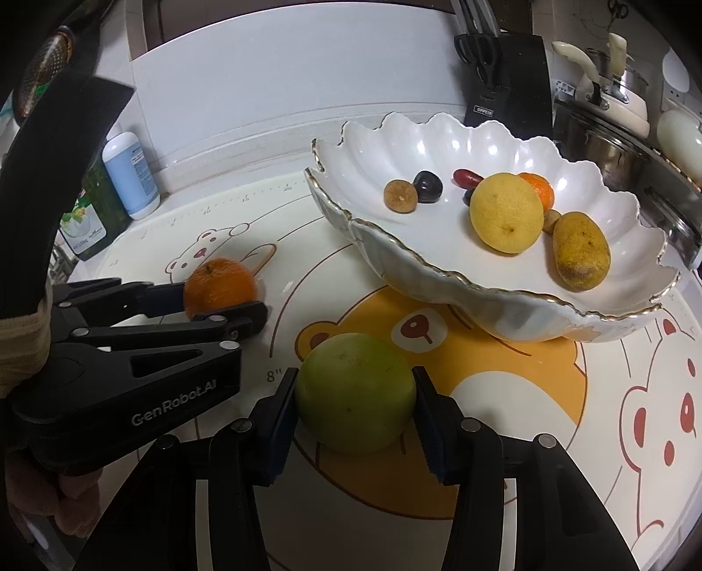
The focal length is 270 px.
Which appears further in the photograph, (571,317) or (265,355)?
(265,355)

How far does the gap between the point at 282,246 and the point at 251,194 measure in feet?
0.399

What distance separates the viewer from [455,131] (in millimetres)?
240

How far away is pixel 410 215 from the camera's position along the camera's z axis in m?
0.207

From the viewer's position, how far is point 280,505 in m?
0.092

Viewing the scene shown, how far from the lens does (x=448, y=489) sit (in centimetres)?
9.2

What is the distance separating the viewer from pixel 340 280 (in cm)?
17.7

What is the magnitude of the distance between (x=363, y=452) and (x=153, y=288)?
0.462ft

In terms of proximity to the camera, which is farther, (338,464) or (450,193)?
(450,193)

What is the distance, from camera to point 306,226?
22.1 cm

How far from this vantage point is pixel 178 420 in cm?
6.3

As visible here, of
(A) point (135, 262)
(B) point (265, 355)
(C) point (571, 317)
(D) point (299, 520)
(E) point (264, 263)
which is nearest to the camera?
(C) point (571, 317)

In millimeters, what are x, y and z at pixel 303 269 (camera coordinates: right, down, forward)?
(-36, -23, 186)

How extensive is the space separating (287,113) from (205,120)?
0.124 meters

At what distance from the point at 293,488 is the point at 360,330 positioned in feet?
0.298

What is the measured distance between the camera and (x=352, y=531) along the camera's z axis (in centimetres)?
8.4

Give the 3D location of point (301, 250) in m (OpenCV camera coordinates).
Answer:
(-0.040, -0.040, 0.201)

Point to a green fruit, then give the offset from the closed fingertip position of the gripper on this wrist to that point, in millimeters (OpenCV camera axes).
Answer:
(356,392), offset (-1, -7, -45)
